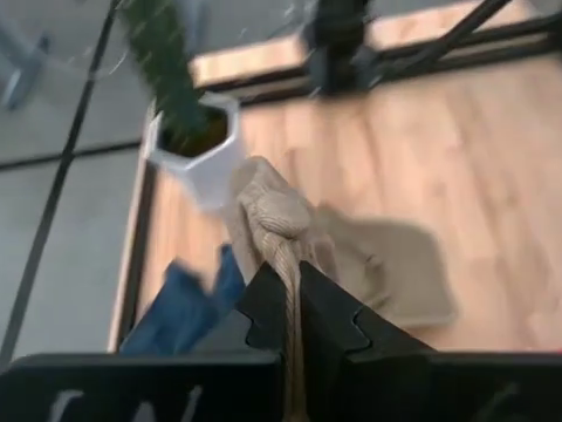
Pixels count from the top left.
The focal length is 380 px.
[INFO] the spot at pixel x=285, y=58 depth value (cm): 79.5
[INFO] est. distance the spot at pixel x=67, y=328 to the spot at pixel x=285, y=58 (cm): 137.5
[INFO] the spot at pixel x=285, y=20 z distance from camera (cm): 232.2
[INFO] the spot at pixel x=173, y=90 vs the spot at pixel x=84, y=69 nearer camera: spot at pixel x=173, y=90
